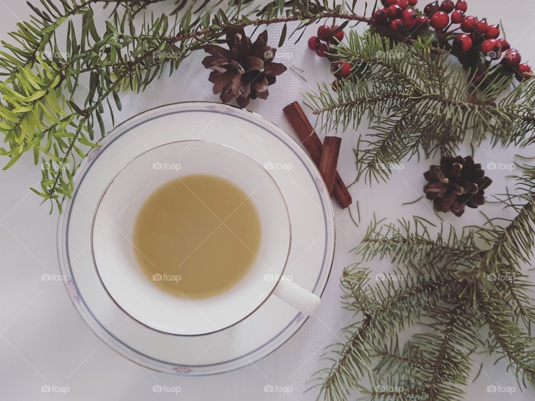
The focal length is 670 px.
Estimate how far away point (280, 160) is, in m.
0.353
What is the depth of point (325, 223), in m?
0.354
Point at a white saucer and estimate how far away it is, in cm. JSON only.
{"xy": [300, 255], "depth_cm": 35.3}
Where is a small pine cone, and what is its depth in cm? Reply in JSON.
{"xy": [242, 67], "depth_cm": 35.5}
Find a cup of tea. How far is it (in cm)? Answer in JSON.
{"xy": [194, 239], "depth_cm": 35.7}
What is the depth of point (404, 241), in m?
0.358
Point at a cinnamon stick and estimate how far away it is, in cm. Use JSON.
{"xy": [314, 147], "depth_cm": 37.3}
